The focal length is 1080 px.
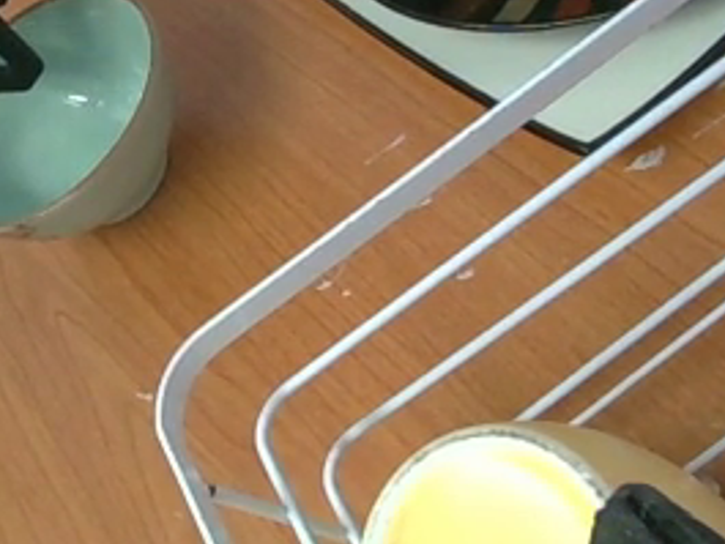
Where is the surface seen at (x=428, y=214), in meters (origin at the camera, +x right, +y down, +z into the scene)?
(0.023, -0.022, 0.398)

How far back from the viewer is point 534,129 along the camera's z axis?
1.204 feet

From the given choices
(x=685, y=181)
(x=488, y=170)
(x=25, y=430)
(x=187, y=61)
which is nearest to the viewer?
(x=685, y=181)

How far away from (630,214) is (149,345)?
0.188m

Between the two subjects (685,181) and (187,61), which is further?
(187,61)

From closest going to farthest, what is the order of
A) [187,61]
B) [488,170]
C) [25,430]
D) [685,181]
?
[685,181] → [488,170] → [25,430] → [187,61]

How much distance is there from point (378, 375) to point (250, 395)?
5.0 centimetres

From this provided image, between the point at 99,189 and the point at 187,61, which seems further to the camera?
the point at 187,61

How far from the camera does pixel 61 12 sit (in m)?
0.443

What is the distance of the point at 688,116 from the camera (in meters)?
0.371

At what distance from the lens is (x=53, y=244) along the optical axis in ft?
1.558

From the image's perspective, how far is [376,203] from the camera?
261 millimetres

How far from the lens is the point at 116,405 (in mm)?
419

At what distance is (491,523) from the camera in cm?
22.1

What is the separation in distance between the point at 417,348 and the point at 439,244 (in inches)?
1.55

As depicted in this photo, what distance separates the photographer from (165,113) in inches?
16.59

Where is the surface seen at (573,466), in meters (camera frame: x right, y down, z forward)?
(0.039, 0.037, 0.219)

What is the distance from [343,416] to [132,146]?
12.9 centimetres

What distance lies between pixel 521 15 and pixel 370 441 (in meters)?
0.154

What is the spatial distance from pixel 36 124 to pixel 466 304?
0.684ft

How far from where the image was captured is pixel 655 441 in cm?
33.1

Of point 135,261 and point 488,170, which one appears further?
point 135,261

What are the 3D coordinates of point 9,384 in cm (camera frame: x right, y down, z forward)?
(-15.0, 4.8, 44.8)
